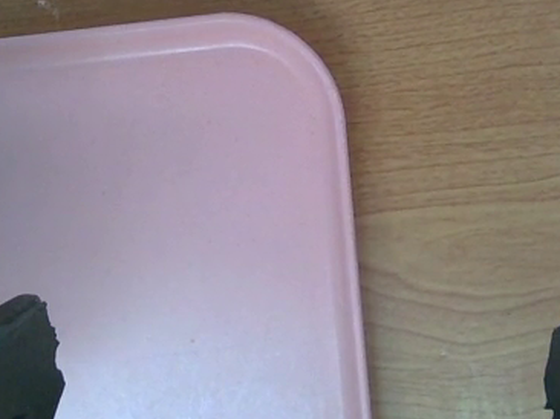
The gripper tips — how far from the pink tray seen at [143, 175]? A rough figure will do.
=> Approx. 0.11 meters.
